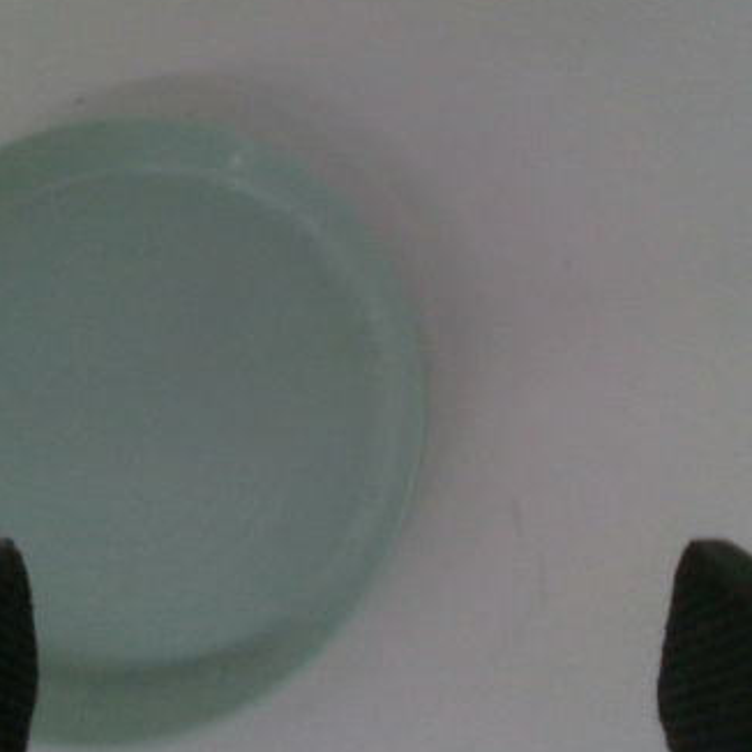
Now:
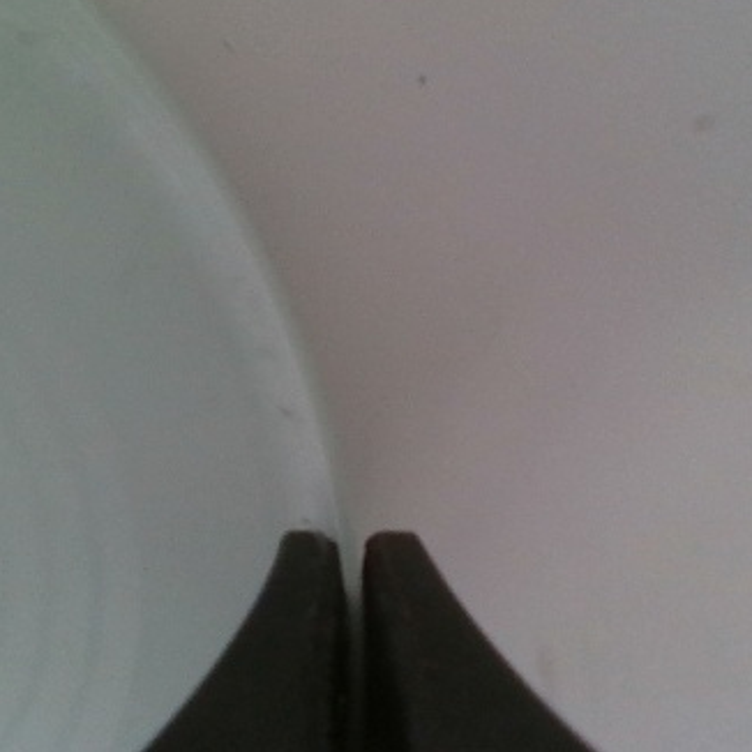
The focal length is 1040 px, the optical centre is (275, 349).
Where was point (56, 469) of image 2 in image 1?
[239, 401]
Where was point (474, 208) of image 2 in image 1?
[437, 292]
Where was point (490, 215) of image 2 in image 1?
[444, 295]
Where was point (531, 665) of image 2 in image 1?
[467, 510]
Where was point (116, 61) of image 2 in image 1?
[283, 224]
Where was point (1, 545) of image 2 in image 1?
[206, 441]
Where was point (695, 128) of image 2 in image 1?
[528, 262]
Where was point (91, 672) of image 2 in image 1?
[246, 508]
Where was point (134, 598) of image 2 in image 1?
[273, 466]
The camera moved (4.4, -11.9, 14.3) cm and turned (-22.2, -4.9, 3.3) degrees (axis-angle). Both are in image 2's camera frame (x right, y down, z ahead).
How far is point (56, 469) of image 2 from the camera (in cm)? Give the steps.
Same point in image 1: (239, 401)
Lens distortion: small
Corrected for the turn = (239, 401) rotated by (22.2, 4.9, -3.3) degrees = (321, -17)
Disparity in y = -17 − 469 = -486 px
Pixels from centre = -17 − 349 = -366 px
Depth = (focal length × move down − pixels from centre × move ahead) ÷ disparity = (1040 × (-11.9) − (-366) × 14.3) ÷ (-486) = (-12376 − (-5233.8)) ÷ (-486) = -7142.2 ÷ (-486) = 14.7 cm
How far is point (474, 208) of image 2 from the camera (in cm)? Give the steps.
Same point in image 1: (437, 292)
Lens distortion: small
Corrected for the turn = (437, 292) rotated by (22.2, 4.9, -3.3) degrees = (537, -163)
Disparity in y = -163 − 208 = -371 px
Pixels from centre = -163 − 349 = -512 px
Depth = (focal length × move down − pixels from centre × move ahead) ÷ disparity = (1040 × (-11.9) − (-512) × 14.3) ÷ (-371) = (-12376 − (-7321.6)) ÷ (-371) = -5054.4 ÷ (-371) = 13.6 cm
